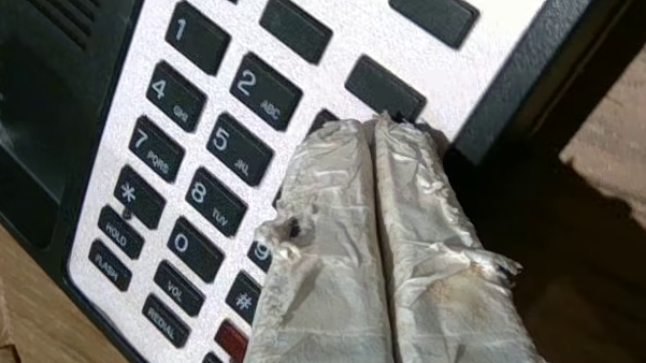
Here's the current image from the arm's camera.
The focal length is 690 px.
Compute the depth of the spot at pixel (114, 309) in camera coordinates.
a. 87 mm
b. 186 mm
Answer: b. 186 mm
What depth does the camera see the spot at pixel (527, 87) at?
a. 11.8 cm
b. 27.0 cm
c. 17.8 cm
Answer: a. 11.8 cm
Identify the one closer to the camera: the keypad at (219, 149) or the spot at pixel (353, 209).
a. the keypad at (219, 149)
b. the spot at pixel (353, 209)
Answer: b. the spot at pixel (353, 209)
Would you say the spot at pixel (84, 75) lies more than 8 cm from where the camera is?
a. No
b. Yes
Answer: b. Yes
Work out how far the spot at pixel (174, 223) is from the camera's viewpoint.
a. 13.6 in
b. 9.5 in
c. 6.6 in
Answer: c. 6.6 in
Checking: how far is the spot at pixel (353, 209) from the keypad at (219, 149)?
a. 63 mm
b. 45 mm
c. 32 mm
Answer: a. 63 mm
